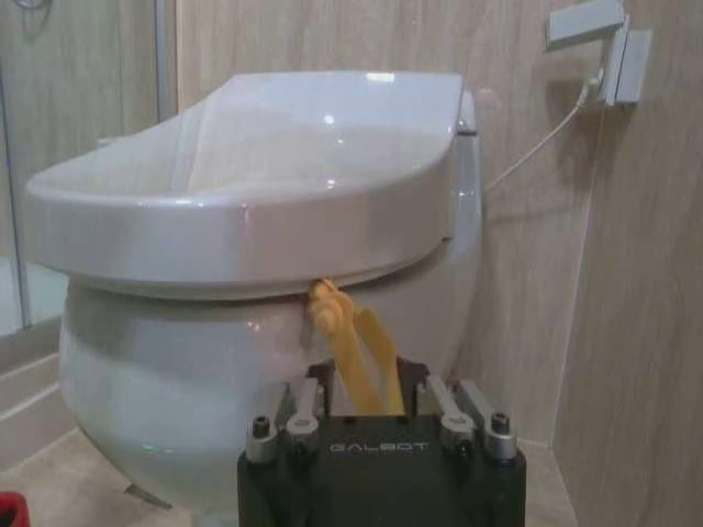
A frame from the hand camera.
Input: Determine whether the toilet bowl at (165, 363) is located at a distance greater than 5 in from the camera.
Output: Yes
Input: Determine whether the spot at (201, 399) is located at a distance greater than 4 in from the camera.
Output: Yes
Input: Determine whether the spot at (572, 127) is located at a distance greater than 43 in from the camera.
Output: No
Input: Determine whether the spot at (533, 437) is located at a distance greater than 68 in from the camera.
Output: No
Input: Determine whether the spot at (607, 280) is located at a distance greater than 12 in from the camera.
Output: Yes
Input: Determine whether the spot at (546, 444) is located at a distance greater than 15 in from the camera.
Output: Yes
